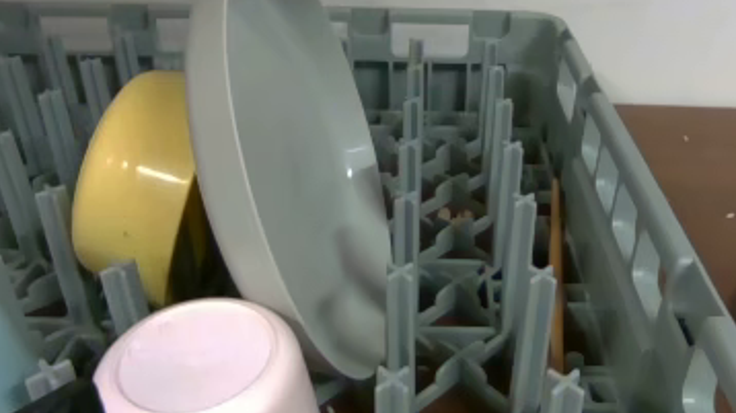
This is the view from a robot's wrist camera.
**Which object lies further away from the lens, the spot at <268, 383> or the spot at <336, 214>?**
The spot at <336, 214>

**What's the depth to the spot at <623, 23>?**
566 millimetres

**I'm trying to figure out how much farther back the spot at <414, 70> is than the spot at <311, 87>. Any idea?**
185 millimetres

